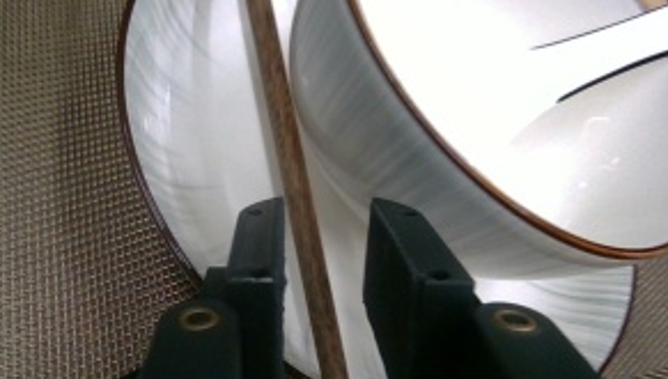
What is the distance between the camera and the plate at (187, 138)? around 13.9 cm
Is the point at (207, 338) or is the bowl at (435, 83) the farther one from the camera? the bowl at (435, 83)
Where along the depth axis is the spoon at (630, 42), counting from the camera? around 15.5 cm
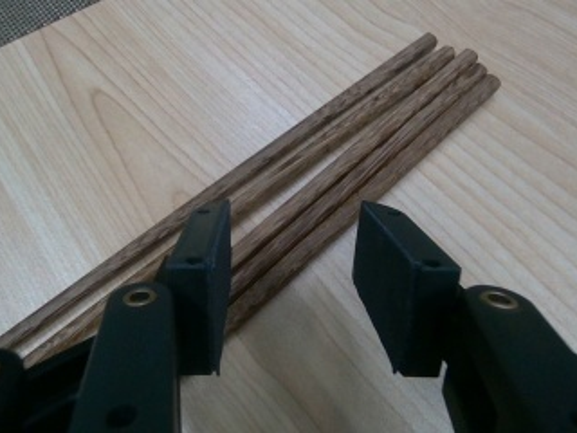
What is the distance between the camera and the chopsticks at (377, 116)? around 15.4 cm
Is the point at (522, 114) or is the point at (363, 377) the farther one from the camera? the point at (522, 114)
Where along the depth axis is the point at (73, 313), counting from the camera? around 11.5 cm
